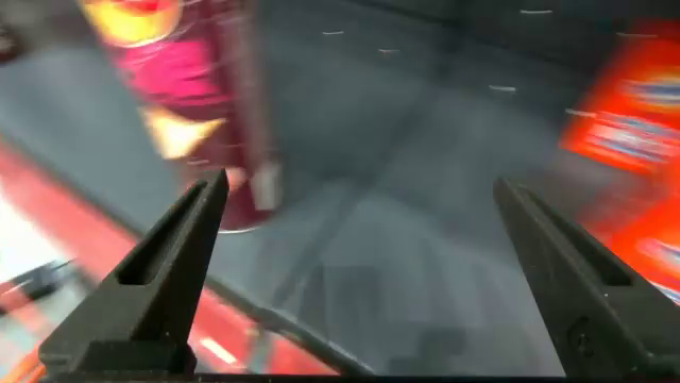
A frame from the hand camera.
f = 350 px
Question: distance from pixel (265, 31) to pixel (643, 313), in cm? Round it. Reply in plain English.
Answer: Roughly 48 cm.

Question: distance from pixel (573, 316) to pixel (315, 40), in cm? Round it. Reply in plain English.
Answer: Roughly 43 cm.

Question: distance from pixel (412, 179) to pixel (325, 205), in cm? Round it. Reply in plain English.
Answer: Roughly 8 cm.

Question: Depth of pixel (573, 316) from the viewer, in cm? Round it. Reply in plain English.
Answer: About 8 cm from the camera.

